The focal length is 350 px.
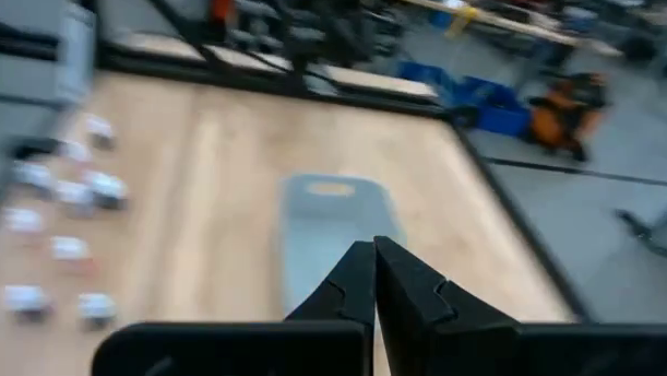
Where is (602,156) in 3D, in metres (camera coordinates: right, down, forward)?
(2.253, -0.261, 2.908)

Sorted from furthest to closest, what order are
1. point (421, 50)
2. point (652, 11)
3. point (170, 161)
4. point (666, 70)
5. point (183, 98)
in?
point (666, 70), point (652, 11), point (421, 50), point (183, 98), point (170, 161)

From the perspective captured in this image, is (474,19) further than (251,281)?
Yes

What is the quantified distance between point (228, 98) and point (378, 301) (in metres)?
0.66

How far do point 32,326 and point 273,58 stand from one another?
2.237ft

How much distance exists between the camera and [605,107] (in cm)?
249.5

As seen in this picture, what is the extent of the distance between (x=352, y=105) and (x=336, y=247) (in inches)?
15.65

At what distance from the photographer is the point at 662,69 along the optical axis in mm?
4121

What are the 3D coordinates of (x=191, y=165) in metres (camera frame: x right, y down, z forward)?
(-0.211, -0.033, 0.529)

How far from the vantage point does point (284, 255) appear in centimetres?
45.2

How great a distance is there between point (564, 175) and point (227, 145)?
2.71 metres

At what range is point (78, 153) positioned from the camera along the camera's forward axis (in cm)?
49.1

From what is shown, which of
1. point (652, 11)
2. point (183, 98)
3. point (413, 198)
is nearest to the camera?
point (413, 198)

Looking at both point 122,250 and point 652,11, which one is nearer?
point 122,250

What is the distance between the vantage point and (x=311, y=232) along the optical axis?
48.8cm

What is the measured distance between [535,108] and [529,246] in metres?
2.57

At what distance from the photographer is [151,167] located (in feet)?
1.66

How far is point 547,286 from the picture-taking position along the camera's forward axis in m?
0.53

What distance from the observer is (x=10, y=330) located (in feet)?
1.06

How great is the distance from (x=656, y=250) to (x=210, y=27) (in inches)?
128.02

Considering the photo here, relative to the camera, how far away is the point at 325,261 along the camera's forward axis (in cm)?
46.0

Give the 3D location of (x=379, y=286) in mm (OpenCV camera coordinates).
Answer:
(11, 25, 88)

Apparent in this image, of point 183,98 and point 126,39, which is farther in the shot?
point 126,39
